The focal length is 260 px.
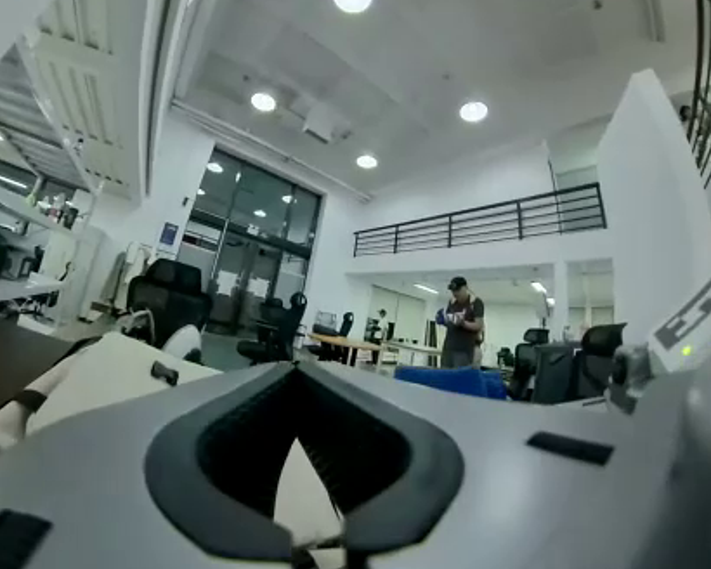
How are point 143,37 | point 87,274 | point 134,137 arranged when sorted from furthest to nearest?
point 87,274, point 134,137, point 143,37

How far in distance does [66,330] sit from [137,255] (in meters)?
1.882

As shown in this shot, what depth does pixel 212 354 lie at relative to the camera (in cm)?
395.2

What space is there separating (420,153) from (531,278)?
13.452ft

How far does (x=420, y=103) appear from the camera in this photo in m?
5.018

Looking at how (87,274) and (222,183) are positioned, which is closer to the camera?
(87,274)

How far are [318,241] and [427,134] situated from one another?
3.953m

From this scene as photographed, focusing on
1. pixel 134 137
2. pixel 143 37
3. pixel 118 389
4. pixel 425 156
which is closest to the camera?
pixel 118 389

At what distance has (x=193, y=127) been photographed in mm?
4468

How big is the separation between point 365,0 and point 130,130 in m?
3.304

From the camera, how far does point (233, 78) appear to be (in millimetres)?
4320

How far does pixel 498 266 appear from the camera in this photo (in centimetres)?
484.0

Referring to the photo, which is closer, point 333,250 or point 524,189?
point 524,189

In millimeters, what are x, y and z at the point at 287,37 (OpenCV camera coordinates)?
(-1063, -4678, 3504)

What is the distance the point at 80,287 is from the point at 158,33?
460.9 cm

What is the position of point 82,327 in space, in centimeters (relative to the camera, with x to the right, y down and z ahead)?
(-444.4, 97.3, 295.6)

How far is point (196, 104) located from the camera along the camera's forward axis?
4.367 m

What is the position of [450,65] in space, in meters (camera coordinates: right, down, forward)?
(2.085, -4.077, 4.023)

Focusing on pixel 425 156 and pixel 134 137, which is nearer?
pixel 134 137

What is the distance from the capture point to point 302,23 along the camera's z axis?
324.7 cm

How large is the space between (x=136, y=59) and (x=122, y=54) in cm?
11.6

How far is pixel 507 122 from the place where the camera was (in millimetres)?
5056

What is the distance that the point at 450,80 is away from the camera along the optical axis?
4365mm
